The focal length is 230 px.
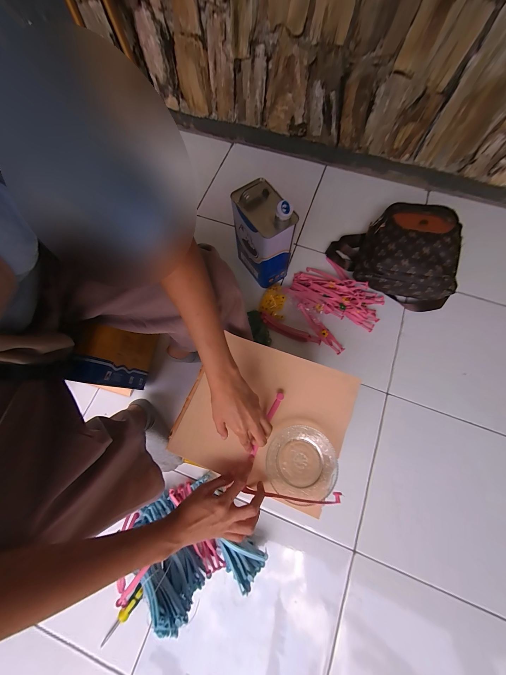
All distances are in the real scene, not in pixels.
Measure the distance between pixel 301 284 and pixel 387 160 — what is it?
1.816 ft

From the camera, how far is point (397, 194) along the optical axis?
0.856 metres

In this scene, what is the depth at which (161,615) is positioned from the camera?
428mm

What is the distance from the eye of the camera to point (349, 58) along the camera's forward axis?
24.53 inches

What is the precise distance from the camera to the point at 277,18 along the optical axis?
58.7 cm

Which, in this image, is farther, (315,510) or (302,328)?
(302,328)

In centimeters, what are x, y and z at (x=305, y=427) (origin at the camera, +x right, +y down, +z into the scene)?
(9.1, 15.5, 38.7)

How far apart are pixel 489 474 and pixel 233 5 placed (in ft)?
4.687

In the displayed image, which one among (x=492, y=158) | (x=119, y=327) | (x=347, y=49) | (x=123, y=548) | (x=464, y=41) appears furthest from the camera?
(x=492, y=158)

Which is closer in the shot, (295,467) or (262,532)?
(295,467)

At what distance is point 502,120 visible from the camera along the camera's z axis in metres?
0.621

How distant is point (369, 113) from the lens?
0.706 metres

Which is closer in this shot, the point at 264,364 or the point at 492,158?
the point at 264,364

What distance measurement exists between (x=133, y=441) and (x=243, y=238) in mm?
557

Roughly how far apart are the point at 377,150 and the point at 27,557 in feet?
3.988

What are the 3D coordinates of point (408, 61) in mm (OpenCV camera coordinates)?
(395, -703, 575)

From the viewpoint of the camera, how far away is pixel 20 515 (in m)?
0.245

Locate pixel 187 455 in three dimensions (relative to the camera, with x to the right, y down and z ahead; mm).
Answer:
(-113, 203, 388)

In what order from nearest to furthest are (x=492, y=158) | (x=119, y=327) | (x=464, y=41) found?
1. (x=119, y=327)
2. (x=464, y=41)
3. (x=492, y=158)

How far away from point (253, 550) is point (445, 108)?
4.140 feet

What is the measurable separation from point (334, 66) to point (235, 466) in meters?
1.049

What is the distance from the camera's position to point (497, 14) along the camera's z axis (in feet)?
1.596

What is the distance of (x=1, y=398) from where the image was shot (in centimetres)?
30.7
